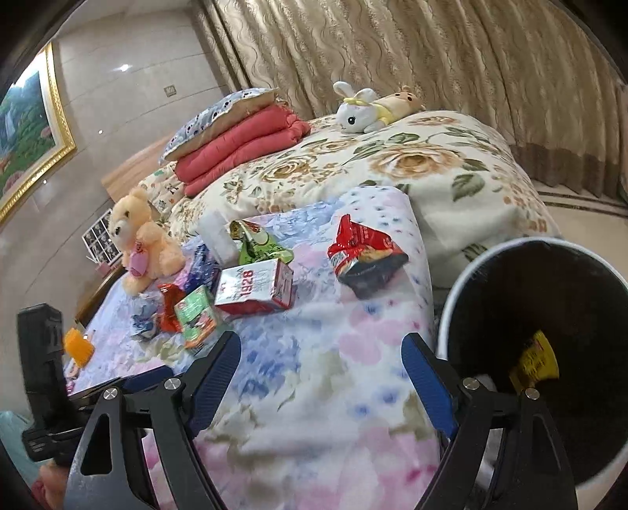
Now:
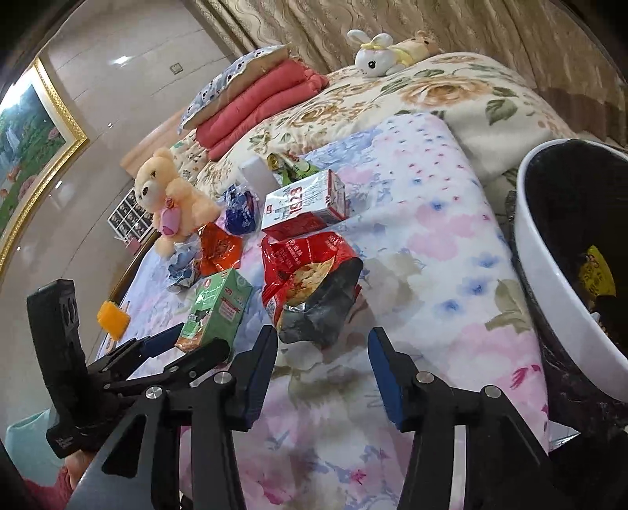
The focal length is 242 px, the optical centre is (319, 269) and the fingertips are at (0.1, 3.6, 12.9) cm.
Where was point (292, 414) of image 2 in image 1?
[229, 474]
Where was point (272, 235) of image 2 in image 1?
[225, 309]
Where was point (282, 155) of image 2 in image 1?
[243, 223]
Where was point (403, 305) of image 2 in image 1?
[324, 401]
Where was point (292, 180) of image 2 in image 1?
[249, 254]
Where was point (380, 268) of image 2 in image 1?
[311, 363]
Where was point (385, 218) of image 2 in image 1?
[322, 316]
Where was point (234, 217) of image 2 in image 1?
[195, 279]
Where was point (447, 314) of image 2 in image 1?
[359, 415]
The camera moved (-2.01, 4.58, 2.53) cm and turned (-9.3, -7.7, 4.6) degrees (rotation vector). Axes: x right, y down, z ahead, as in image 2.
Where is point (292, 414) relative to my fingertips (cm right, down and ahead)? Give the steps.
Match in image 1: (229, 474)
Lens distortion: too large to triangulate
Depth: about 12.8 cm
Right of the camera: about -1.6 cm
Down from the camera: about 8.8 cm
Offset = (right, down, depth) - fingertips = (-1.6, 8.8, 12.8) - (0.1, 3.6, 12.9) = (-1.7, 5.2, -0.1) cm
Between the fingers? no
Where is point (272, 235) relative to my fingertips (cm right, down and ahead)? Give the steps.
Match in image 1: (225, 309)
Lens distortion: too large to triangulate
Depth: about 24.5 cm
Right of the camera = (x - centre x) * depth / focal length = (272 - 319) * 24.5 / 242 = -4.8 cm
Down from the camera = (y - centre y) * depth / focal length = (235 - 269) * 24.5 / 242 = -3.4 cm
Offset = (right, down, depth) - fingertips = (-4.8, -3.4, 24.5) - (0.1, 3.6, 12.9) = (-4.9, -7.0, 11.6) cm
Between the fingers? no
